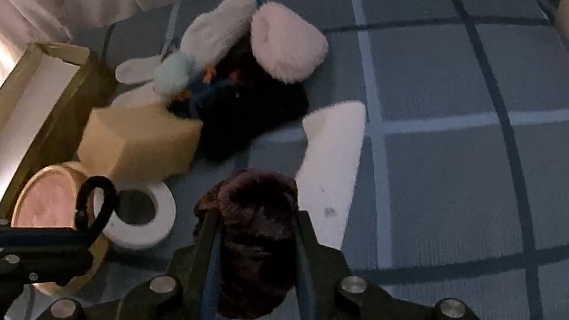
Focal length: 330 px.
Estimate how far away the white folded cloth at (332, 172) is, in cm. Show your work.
True span ≈ 3.6 cm
Opposite edges: (299, 168), (357, 176)
Span in pixels = √((357 − 299)² + (176 − 168)²) = 59 px
Distance from the camera = focal length × true span ÷ span in pixels = 330 × 3.6 ÷ 59 = 20.1 cm
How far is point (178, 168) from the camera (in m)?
0.253
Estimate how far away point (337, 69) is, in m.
0.266
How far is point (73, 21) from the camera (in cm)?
43.7
